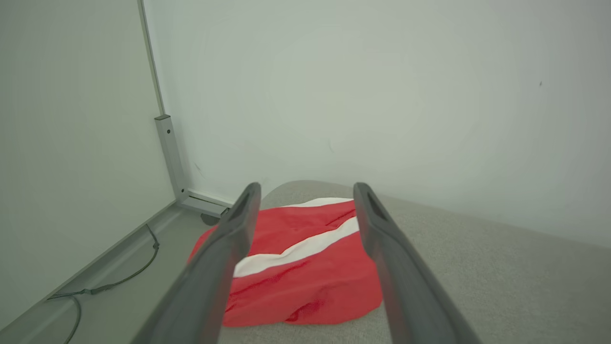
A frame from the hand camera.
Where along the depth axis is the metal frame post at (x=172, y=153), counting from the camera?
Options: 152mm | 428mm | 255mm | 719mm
719mm
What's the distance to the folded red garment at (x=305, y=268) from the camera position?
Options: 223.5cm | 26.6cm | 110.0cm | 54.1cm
26.6cm
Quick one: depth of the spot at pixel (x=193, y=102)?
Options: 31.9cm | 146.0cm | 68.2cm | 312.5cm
68.2cm
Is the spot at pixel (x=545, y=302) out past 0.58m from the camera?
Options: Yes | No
No
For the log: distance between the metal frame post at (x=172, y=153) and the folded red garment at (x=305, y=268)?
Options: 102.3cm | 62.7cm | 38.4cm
62.7cm
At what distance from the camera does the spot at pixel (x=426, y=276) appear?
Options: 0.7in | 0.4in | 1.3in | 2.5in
2.5in
